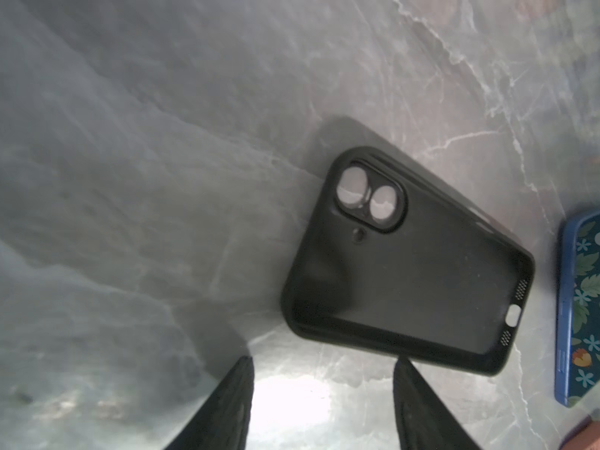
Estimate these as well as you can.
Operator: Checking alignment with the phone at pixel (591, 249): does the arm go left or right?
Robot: right
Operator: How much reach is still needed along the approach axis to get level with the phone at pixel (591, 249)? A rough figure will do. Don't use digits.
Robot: ninety-one millimetres
